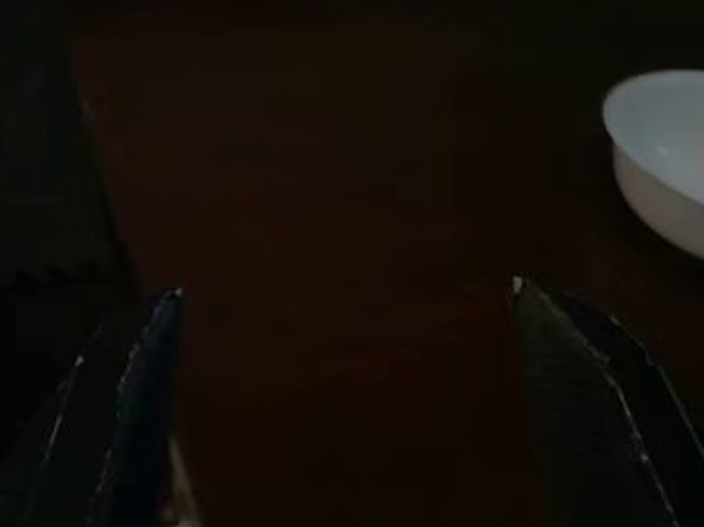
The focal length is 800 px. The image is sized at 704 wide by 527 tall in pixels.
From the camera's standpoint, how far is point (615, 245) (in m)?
0.374

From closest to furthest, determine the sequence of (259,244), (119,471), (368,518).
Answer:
1. (119,471)
2. (368,518)
3. (259,244)

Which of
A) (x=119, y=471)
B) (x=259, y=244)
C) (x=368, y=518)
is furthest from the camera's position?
(x=259, y=244)

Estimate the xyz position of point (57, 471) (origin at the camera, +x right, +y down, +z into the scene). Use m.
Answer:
(-0.028, 0.019, 0.073)

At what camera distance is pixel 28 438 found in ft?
0.257

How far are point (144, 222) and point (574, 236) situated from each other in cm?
19.8

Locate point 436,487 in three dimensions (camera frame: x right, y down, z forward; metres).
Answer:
(0.026, 0.072, 0.262)

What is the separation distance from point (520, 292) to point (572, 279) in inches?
9.90

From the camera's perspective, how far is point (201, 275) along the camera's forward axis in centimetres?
33.0

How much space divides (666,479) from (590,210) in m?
0.331

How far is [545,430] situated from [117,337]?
0.174 ft

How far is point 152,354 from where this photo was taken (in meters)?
0.089

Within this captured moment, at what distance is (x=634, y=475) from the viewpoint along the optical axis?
7.9 centimetres

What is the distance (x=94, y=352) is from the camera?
3.48 inches

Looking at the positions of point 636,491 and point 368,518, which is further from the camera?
point 368,518

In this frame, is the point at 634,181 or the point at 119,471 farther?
the point at 634,181

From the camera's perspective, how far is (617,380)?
8.6 cm

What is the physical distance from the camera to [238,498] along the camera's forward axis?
0.838 feet

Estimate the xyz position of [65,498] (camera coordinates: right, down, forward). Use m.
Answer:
(-0.026, 0.021, 0.070)

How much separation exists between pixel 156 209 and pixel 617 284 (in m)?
0.207

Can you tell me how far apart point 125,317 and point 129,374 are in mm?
14

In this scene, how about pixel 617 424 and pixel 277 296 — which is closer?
pixel 617 424

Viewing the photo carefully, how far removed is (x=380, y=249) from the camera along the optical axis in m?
0.352
